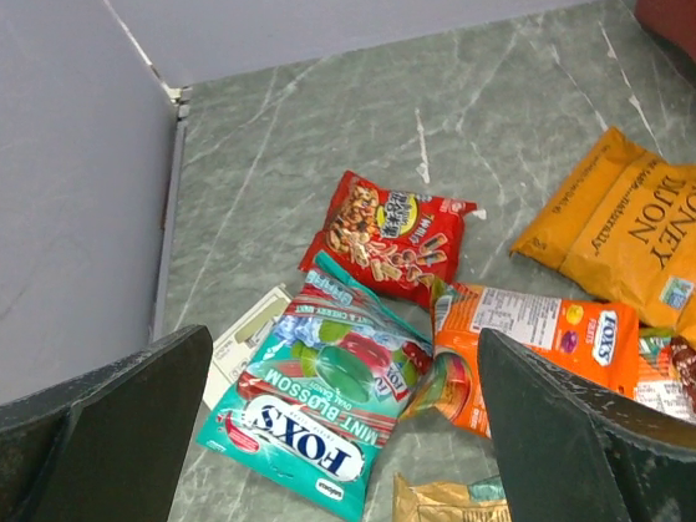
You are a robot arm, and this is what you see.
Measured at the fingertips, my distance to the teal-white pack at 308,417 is 23.3 cm.
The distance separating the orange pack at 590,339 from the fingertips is 26.2 cm.
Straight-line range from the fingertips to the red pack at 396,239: 30.0 cm.
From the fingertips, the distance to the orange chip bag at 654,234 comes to 34.3 cm.
